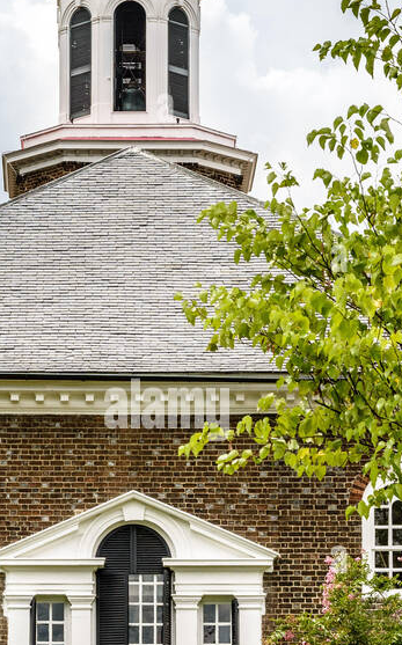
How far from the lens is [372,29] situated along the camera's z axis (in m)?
11.0

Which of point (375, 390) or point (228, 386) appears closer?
point (375, 390)

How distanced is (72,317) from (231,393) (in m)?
2.91

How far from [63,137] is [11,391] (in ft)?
41.7

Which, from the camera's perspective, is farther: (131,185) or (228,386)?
(131,185)

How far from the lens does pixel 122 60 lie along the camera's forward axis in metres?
35.2

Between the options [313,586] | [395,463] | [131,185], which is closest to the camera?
[395,463]

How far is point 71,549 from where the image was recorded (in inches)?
859

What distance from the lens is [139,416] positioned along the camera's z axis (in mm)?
22161

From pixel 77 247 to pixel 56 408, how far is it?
4.16 m

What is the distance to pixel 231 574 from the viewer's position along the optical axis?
2179cm

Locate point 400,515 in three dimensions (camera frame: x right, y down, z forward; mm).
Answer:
(2830, 2742, 22475)

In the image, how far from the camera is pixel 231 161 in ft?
113

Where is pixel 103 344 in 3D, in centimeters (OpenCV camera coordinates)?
(-139, 32, 2272)

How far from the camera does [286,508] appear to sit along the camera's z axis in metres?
22.0

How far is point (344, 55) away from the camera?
1111 centimetres

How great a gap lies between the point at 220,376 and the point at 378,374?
12.0 m

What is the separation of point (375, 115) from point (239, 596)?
12.0 m

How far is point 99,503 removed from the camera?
22.0 meters

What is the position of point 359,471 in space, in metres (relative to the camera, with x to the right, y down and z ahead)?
(2.24, 2.11, 22.42)

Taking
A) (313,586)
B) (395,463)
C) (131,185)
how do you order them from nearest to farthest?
(395,463), (313,586), (131,185)

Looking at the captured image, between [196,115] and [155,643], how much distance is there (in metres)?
16.1
